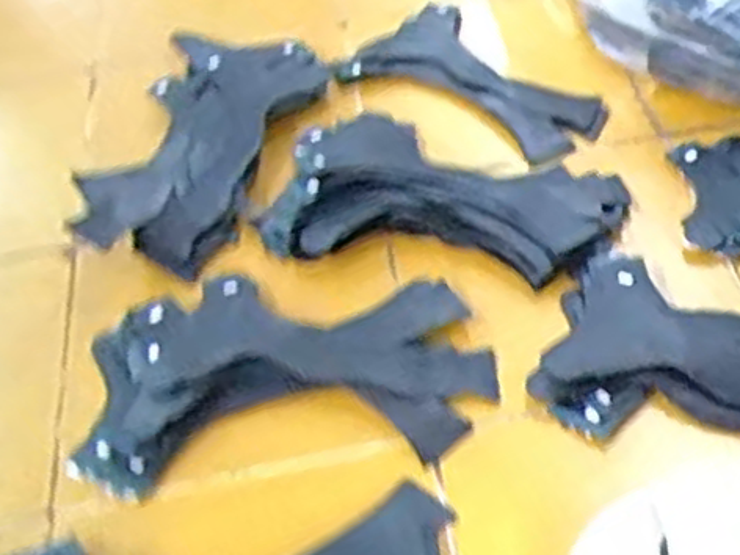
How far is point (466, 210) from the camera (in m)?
0.60
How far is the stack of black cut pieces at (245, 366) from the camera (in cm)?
54.8
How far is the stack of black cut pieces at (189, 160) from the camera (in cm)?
67.6
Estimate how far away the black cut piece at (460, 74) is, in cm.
72.3
